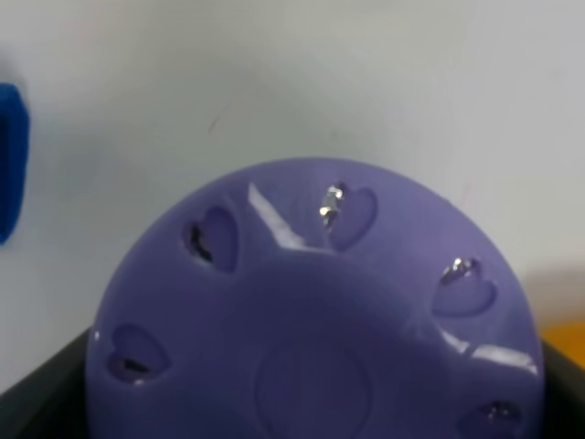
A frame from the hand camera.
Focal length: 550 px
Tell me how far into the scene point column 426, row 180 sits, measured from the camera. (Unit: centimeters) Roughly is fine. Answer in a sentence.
I'd say 25 cm.
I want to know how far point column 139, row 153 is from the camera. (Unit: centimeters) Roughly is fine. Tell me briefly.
Around 25 cm.
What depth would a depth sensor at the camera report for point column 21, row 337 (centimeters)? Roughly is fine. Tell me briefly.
Somewhere near 24 cm.
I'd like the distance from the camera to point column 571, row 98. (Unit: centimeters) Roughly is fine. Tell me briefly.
Depth: 25 cm.
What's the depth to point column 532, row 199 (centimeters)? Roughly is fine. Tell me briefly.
Maybe 24 cm.
